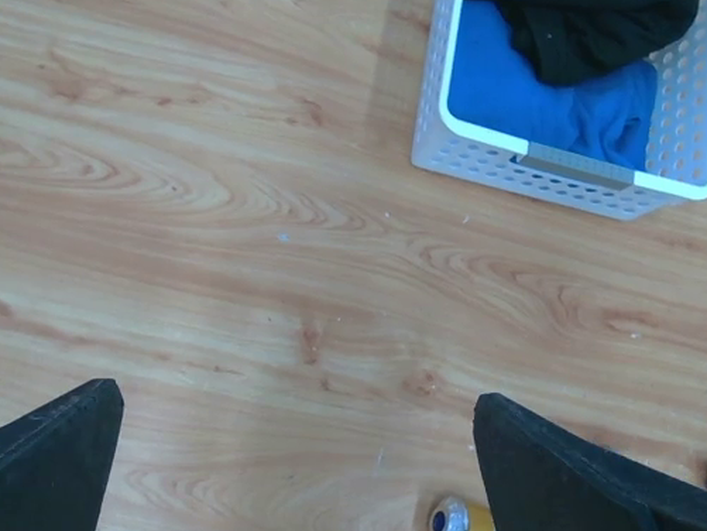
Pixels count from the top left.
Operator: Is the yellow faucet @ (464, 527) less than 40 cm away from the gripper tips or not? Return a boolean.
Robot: True
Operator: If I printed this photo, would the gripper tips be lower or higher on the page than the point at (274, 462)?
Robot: Higher
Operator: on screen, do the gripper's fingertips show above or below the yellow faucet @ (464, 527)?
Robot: Above
